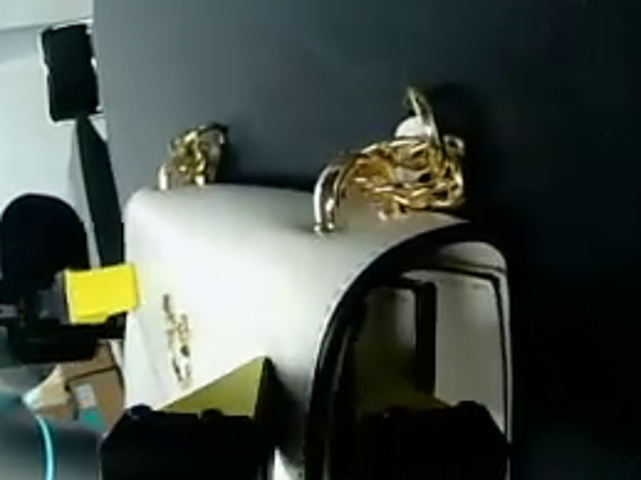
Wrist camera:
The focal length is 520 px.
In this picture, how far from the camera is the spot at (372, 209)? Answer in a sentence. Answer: From the viewpoint of this photo, the spot at (372, 209) is 121 mm away.
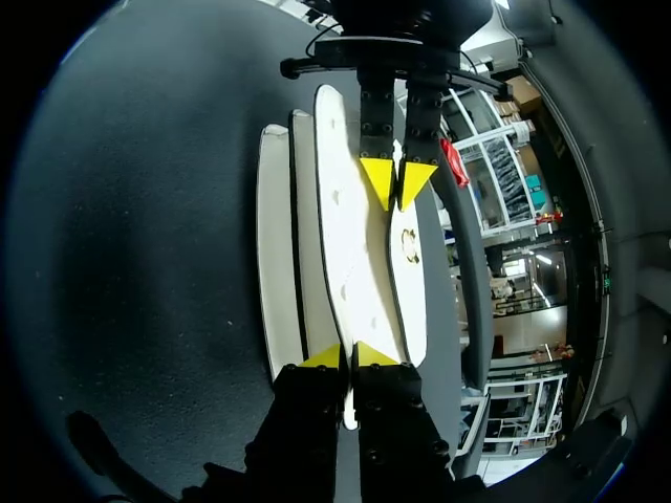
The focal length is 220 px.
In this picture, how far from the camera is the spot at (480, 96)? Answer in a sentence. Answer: From the viewpoint of this photo, the spot at (480, 96) is 2325 mm away.
